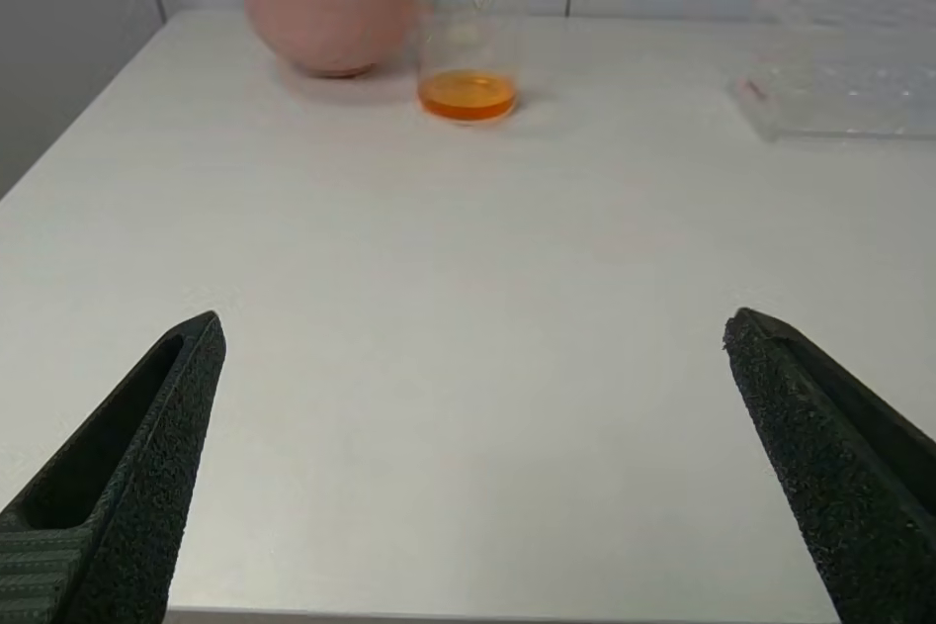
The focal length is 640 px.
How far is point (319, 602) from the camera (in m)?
0.21
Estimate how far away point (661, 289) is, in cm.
33.0
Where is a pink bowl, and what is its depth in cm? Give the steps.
Position in the image: (335, 36)
Endpoints: (260, 38), (404, 38)
Apparent span = 404 - 260 = 144 px
True span ≈ 10.9 cm
Distance = focal length × true span / apparent span = 640 × 10.9 / 144 = 48.4 cm
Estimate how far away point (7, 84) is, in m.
0.68
